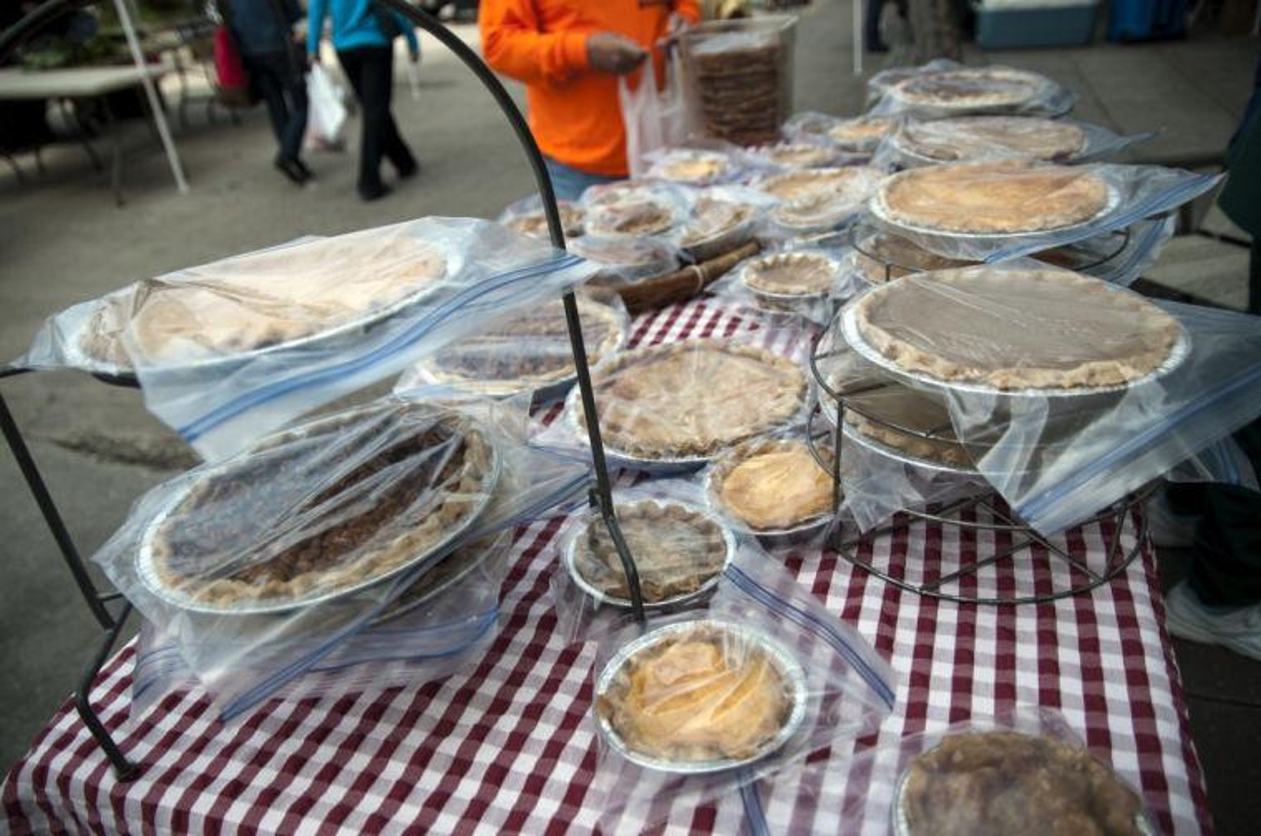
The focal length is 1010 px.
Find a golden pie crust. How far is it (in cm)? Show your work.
Position in the image: (1016, 327)
Endpoints: (853, 320), (1178, 337)
Size in the image = sqrt((1178 - 853)^2 + (337 - 320)^2) = 325 px
True size: about 22.6 cm
Depth = focal length * true size / size in the image = 1010 * 22.6 / 325 = 70.2 cm
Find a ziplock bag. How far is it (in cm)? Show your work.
Position in the image: (326, 534)
Endpoints: (143, 614), (584, 465)
Size in the image = sqrt((584 - 143)^2 + (614 - 465)^2) = 465 px
True size: about 31.2 cm
Depth = focal length * true size / size in the image = 1010 * 31.2 / 465 = 67.8 cm
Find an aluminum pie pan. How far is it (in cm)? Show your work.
Position in the image: (309, 601)
Endpoints: (140, 578), (488, 505)
Size in the image = sqrt((488 - 140)^2 + (578 - 505)^2) = 356 px
True size: about 22.9 cm
Depth = focal length * true size / size in the image = 1010 * 22.9 / 356 = 65.0 cm
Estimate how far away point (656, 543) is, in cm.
74.4
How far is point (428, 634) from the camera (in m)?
0.652
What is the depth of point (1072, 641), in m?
0.653
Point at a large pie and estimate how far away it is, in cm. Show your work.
Position in the image: (321, 508)
Endpoints: (145, 574), (490, 448)
Size in the image = sqrt((490 - 145)^2 + (574 - 448)^2) = 367 px
True size: about 24.9 cm
Depth = focal length * true size / size in the image = 1010 * 24.9 / 367 = 68.5 cm
